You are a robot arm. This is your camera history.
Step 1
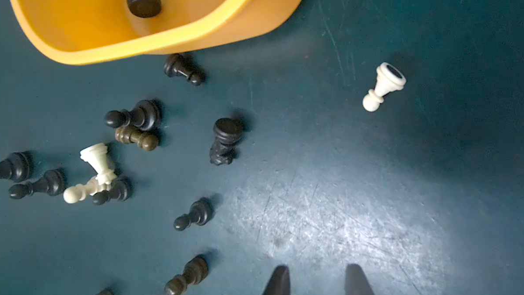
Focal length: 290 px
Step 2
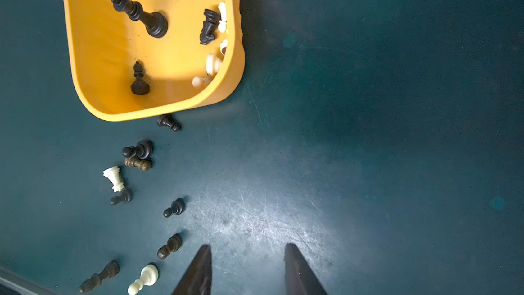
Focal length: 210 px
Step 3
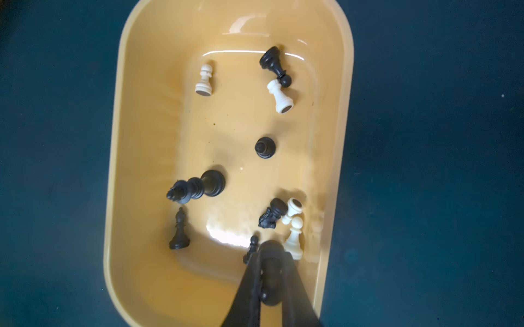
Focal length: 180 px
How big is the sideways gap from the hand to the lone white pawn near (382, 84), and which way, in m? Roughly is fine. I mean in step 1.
right: 0.04 metres
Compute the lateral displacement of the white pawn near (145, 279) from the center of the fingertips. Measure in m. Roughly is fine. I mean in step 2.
left: 0.12 metres
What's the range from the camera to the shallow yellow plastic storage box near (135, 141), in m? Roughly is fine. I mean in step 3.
0.15 metres
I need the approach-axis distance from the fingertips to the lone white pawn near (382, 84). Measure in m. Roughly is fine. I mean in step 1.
0.08 metres
